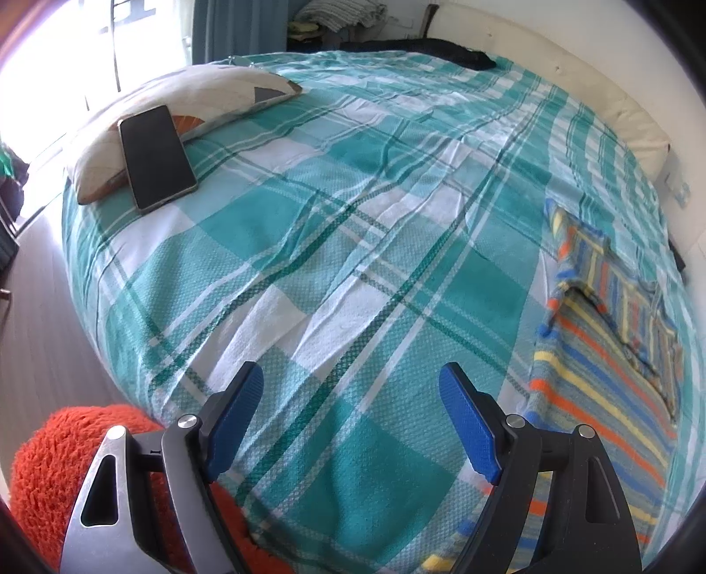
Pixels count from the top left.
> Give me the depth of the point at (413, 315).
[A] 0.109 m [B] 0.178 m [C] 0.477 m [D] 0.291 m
[B] 0.178 m
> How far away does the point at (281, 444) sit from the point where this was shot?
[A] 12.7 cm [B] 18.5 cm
[A] 12.7 cm
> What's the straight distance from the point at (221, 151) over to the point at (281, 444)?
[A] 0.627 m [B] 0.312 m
[B] 0.312 m
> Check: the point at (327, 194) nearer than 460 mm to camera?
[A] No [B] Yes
[B] Yes
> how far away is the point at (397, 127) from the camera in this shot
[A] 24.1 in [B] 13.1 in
[B] 13.1 in
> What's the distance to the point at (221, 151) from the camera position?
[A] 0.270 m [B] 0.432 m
[A] 0.270 m
